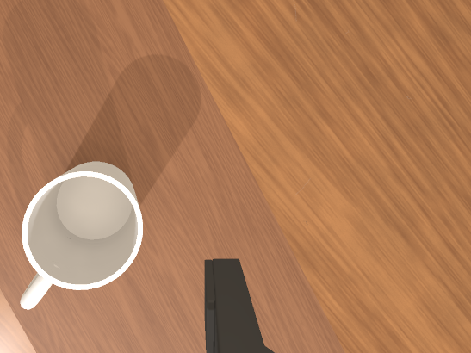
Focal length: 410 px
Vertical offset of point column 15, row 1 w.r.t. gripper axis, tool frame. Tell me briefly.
3.2 in up relative to the gripper axis.
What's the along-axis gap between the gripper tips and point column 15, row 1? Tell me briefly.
9.9 in along the approach axis.
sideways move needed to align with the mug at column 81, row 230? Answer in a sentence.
It comes to 2.3 in to the left.
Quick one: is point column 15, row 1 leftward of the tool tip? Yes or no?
yes
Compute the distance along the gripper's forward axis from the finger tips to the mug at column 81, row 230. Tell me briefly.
Close to 7.7 in.
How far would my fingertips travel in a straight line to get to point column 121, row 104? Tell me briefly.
9.4 in.
